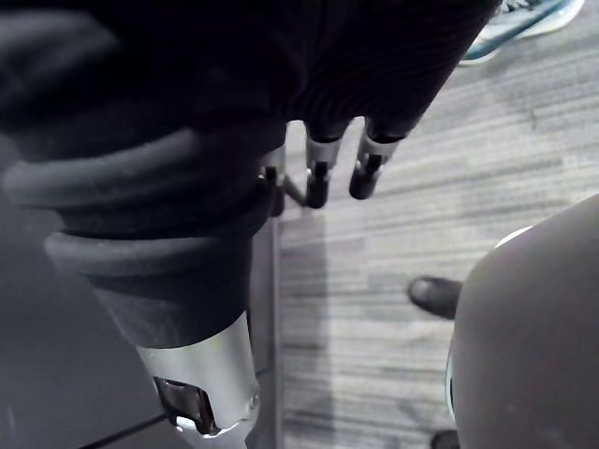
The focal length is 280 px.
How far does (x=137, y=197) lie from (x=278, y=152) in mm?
81

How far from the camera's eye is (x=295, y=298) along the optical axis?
2.255 ft

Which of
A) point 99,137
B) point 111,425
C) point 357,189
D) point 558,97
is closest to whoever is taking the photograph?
point 99,137

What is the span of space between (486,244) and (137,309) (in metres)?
0.61

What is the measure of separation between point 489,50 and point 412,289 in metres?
0.51

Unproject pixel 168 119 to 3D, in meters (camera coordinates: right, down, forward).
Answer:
(-0.020, -0.019, 0.046)

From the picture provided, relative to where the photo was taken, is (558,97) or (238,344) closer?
(238,344)

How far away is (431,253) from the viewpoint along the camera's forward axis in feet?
1.86

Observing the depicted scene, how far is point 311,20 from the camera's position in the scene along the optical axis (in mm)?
48

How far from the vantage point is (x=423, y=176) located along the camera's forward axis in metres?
0.60

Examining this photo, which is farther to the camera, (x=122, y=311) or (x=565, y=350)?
(x=565, y=350)

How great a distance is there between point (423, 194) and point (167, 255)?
61.7cm

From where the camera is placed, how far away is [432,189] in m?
0.58

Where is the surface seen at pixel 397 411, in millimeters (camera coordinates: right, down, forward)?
(200, 339, 549)

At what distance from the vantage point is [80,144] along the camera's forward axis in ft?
0.15

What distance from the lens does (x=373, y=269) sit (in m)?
0.61

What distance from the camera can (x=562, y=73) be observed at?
0.52 metres

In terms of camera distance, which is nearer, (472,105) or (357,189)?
(357,189)

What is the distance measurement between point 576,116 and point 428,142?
0.24 metres

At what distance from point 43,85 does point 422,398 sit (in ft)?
2.15

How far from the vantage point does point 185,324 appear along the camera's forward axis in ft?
0.23

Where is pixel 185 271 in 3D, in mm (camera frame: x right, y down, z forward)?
(-23, 8, 61)

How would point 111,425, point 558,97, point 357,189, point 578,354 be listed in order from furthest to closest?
point 558,97, point 111,425, point 357,189, point 578,354
